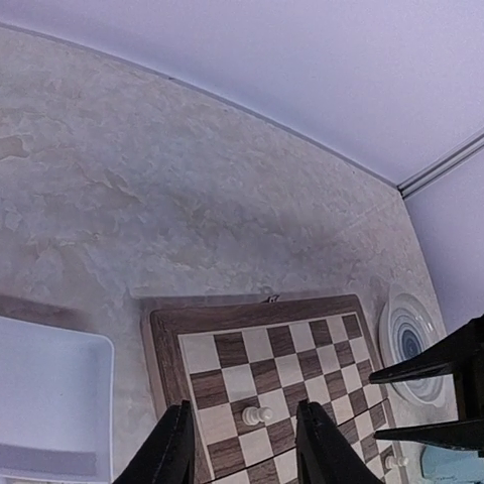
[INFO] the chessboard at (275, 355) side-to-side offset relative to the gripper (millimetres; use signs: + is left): -33
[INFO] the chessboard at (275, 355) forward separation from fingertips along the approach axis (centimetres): 18.4
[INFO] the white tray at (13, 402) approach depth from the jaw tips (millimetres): 66
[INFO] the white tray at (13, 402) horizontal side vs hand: left
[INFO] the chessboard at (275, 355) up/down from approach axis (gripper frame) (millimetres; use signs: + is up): -152
